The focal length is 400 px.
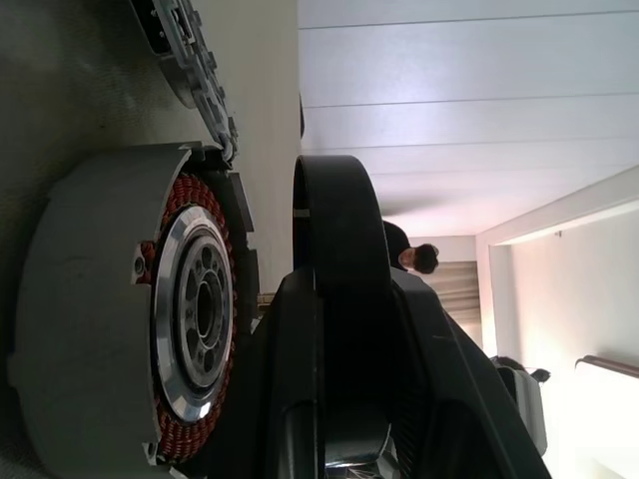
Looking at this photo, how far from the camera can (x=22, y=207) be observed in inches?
2.98

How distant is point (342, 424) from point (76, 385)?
53mm

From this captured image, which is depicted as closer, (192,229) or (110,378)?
(110,378)

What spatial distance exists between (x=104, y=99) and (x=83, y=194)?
32 millimetres

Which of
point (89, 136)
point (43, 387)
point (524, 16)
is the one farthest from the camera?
point (524, 16)

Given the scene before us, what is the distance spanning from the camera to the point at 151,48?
0.108m

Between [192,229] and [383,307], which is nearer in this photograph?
[383,307]

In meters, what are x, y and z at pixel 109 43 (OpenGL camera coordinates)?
(-0.055, 0.053, -0.101)

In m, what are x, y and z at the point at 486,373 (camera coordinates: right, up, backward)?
(0.028, -0.021, -0.063)

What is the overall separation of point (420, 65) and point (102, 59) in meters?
0.984

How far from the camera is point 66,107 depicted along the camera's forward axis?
88mm

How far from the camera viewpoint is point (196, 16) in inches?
4.65

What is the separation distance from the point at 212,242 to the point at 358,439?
0.079 meters

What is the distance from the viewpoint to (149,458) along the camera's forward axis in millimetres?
79

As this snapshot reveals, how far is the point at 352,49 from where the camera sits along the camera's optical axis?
885 mm

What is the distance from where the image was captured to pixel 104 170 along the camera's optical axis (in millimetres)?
89

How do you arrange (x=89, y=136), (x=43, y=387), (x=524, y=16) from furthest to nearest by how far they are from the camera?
(x=524, y=16) > (x=89, y=136) > (x=43, y=387)

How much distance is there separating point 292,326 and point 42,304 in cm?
4.9

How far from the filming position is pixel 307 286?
76 millimetres

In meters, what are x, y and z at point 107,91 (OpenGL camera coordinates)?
(-0.056, 0.041, -0.102)

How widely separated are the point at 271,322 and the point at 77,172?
58mm

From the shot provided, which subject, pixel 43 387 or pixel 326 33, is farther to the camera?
pixel 326 33

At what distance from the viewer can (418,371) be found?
0.061 m
